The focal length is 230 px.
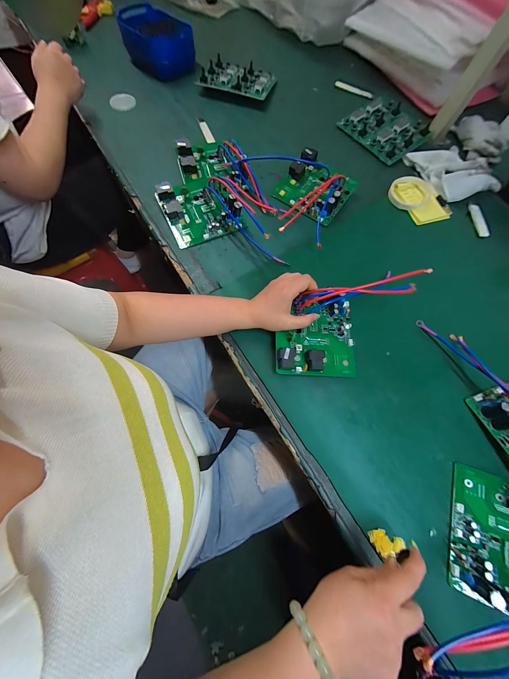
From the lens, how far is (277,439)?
0.532m

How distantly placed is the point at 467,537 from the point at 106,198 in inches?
41.63

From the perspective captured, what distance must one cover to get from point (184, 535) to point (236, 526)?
27.3 centimetres

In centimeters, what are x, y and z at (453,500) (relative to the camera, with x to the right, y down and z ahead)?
(29.5, 23.9, 34.2)

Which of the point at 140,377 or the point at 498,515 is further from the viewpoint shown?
the point at 498,515

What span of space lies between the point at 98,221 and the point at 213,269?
1.674 ft

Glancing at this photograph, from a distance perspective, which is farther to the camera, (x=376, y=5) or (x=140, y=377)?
(x=376, y=5)

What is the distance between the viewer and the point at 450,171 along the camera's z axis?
56.3cm

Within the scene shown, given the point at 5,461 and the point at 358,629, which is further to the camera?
the point at 358,629

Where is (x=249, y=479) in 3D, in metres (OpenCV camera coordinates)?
(-0.010, 0.277, 0.457)

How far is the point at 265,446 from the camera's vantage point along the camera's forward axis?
1.699 feet

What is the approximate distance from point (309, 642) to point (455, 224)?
764mm

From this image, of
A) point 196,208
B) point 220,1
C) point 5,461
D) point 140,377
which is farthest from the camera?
point 220,1

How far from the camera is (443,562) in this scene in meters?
0.319

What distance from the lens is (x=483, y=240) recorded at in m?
0.524

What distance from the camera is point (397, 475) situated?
351mm

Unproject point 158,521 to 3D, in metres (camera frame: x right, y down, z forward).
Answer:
(-0.081, 0.154, 0.195)

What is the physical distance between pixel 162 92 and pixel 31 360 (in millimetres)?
900

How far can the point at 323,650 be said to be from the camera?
0.729ft

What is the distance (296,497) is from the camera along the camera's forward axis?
19.09 inches

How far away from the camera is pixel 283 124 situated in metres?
0.649

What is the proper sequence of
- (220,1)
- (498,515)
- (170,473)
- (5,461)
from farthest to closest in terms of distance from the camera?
(220,1) > (498,515) > (170,473) > (5,461)

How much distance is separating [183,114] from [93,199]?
0.355m
